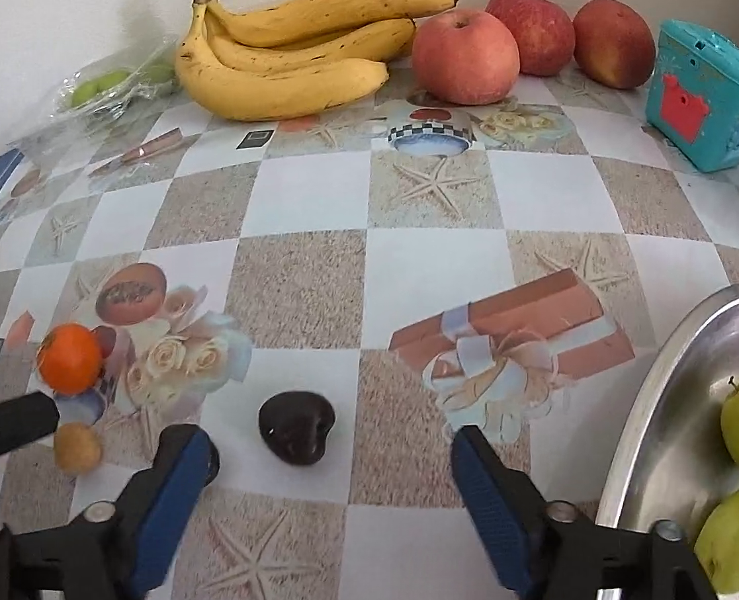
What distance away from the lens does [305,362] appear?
16.2 centimetres

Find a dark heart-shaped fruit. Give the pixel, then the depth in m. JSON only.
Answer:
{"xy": [298, 427], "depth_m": 0.130}

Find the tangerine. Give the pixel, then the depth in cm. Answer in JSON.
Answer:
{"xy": [69, 359], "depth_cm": 15.0}

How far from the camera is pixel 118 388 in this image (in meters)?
0.167

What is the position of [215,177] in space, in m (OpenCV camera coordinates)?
(-0.095, -0.078, 0.233)

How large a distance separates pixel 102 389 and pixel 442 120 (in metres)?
0.249

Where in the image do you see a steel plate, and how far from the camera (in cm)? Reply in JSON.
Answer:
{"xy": [652, 400], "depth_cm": 10.5}

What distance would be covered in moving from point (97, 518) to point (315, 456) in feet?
0.267

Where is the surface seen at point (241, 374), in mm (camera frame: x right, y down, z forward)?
(-54, 31, 163)

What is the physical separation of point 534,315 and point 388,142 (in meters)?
0.132

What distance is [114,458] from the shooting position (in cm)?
14.7

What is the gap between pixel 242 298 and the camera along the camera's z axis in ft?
0.600

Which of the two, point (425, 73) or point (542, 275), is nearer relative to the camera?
point (542, 275)

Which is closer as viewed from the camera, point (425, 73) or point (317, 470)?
point (317, 470)

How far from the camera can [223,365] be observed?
0.545ft

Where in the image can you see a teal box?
(708, 96)

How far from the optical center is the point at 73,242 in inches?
9.03

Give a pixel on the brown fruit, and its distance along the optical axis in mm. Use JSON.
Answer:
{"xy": [78, 446], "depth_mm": 134}

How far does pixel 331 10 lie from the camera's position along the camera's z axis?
0.806ft

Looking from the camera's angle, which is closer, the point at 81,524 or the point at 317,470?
the point at 81,524

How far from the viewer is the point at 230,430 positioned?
0.150 meters

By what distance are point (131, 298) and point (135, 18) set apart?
0.335 m
